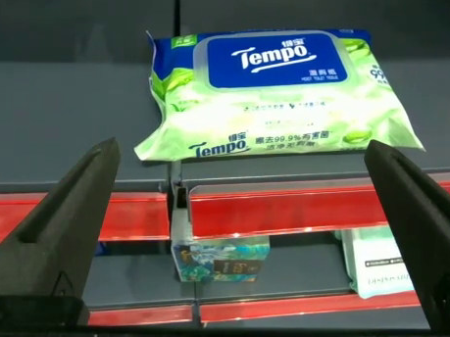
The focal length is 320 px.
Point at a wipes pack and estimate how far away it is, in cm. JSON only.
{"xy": [262, 92], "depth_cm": 21.8}
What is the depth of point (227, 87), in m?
0.221
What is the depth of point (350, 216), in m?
0.247
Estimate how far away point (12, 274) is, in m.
0.067
